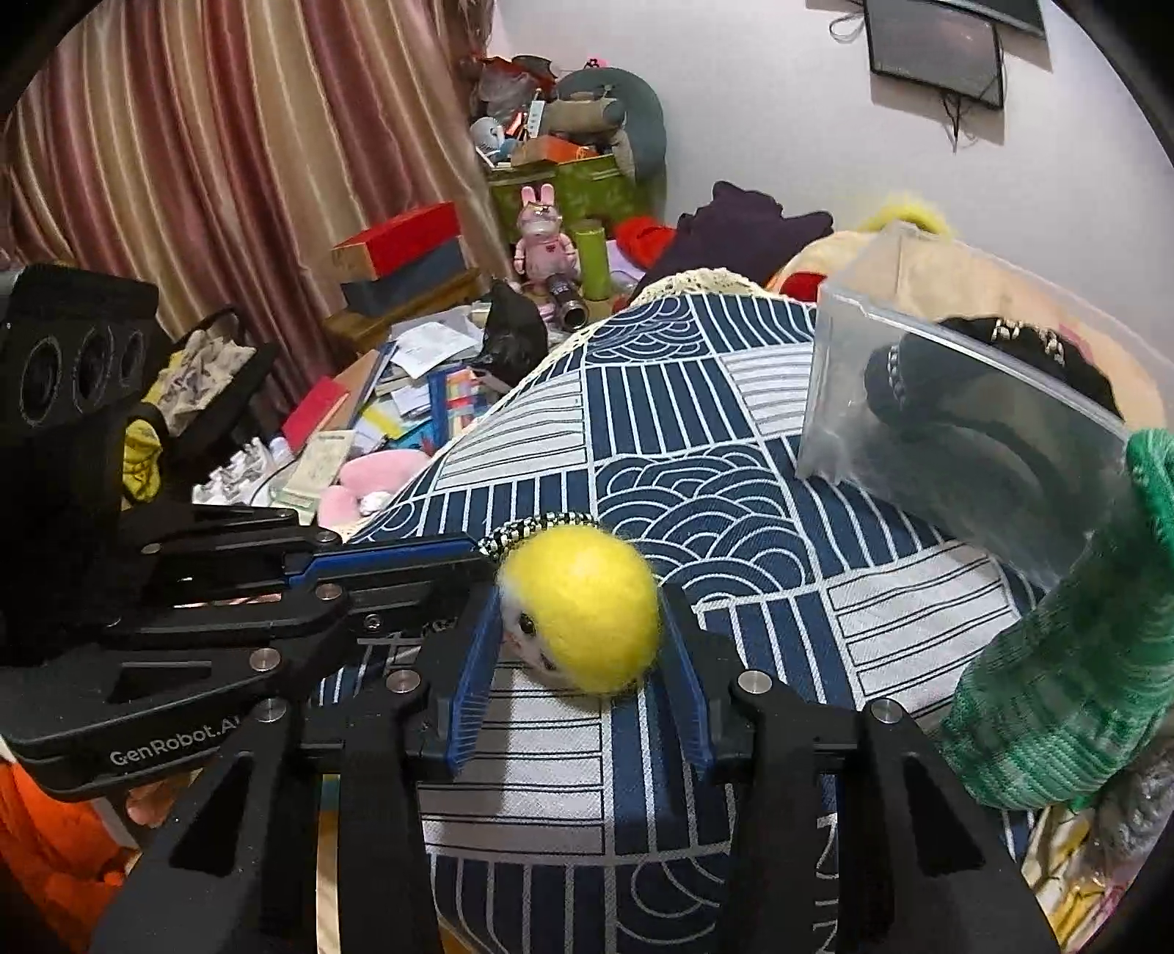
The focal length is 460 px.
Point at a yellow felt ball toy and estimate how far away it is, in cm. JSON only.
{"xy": [580, 614], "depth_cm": 10.1}
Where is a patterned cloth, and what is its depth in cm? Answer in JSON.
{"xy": [577, 836], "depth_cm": 9.2}
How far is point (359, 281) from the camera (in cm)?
83.5
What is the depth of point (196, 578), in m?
0.101
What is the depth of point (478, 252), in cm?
155.1
